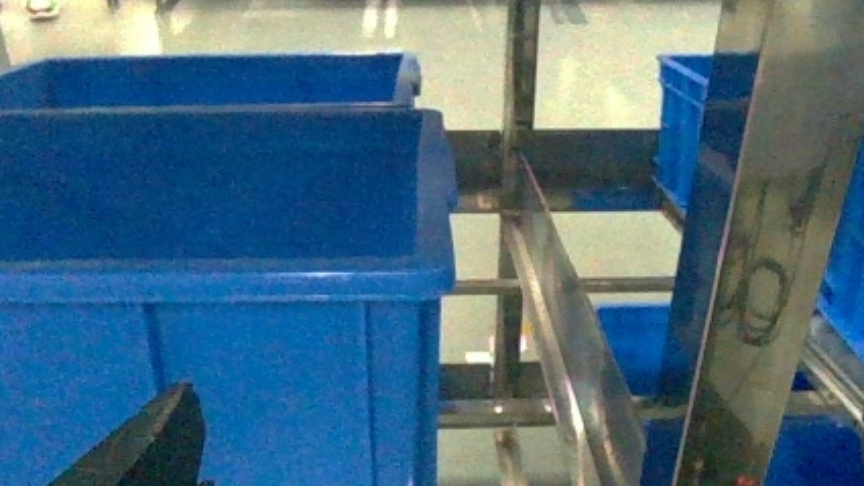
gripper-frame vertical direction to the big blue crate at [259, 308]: down
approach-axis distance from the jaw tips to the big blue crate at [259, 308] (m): 0.225
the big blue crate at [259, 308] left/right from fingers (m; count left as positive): 0.105
